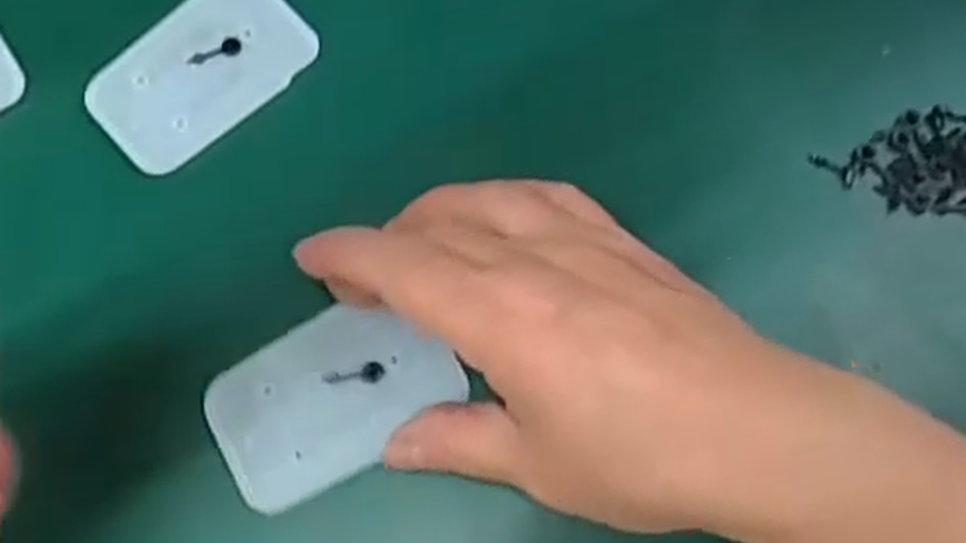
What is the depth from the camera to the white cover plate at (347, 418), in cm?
31.7
